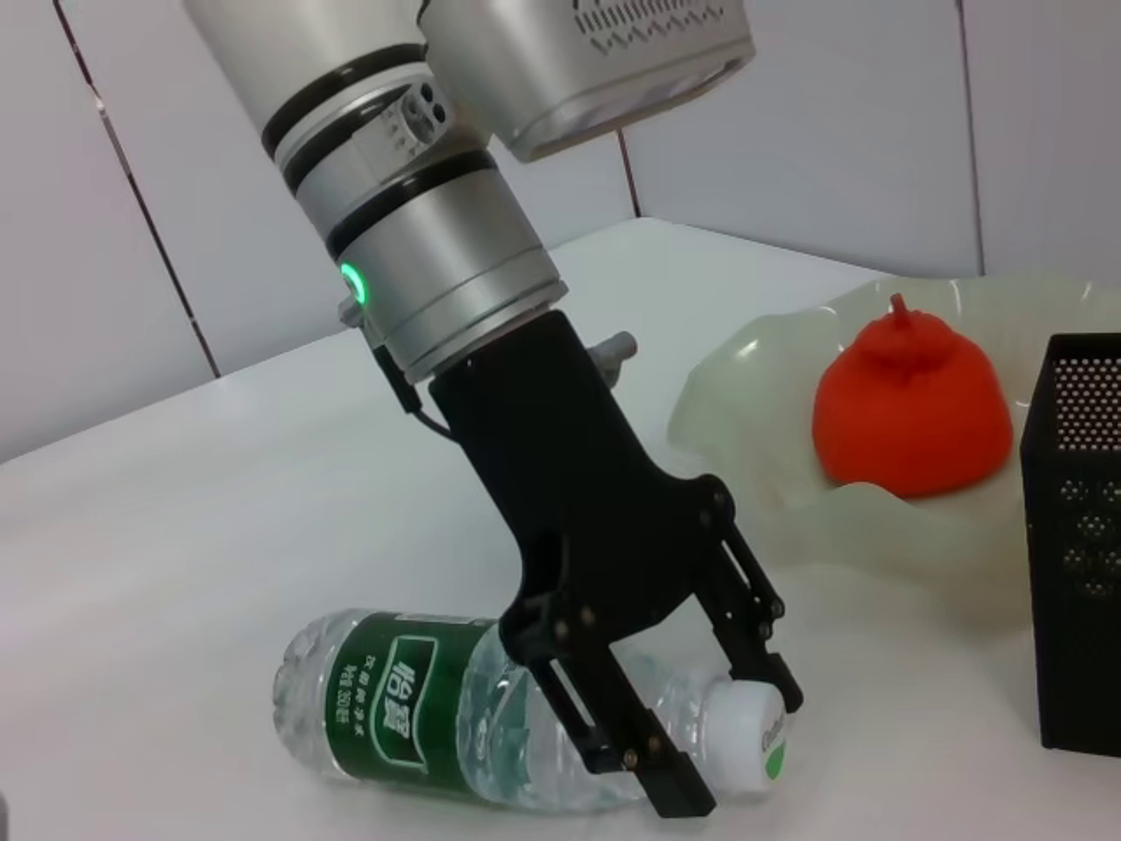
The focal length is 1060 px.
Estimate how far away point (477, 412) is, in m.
0.292
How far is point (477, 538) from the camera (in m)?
0.547
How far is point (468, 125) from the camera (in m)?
0.283
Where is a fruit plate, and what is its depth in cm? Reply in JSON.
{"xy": [745, 403], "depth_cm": 52.3}
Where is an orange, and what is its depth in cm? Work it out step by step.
Location: (911, 409)
Endpoints: (839, 354), (978, 480)
Apparent size = √((978 − 839)² + (480 − 354)²) = 188 px
Real size ≈ 8.1 cm
Depth = focal length × real size ÷ apparent size = 1060 × 8.1 ÷ 188 = 45.7 cm
